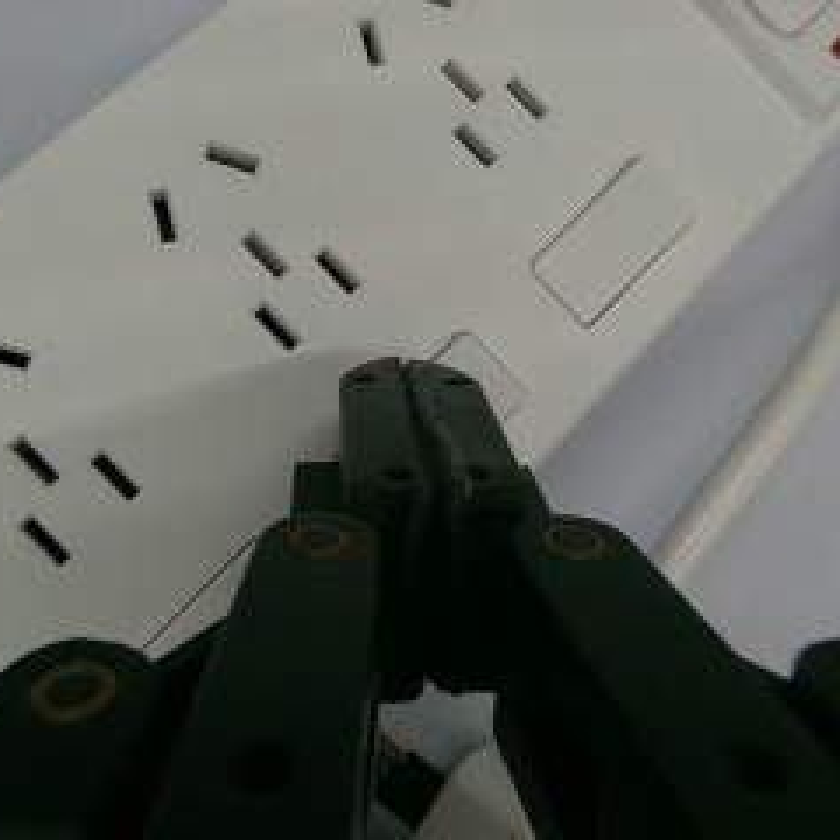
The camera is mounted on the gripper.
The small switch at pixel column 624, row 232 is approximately 14 mm in width.
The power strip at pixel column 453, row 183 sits 120 mm from the camera.
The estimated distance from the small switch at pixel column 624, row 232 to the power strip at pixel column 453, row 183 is 30 mm.
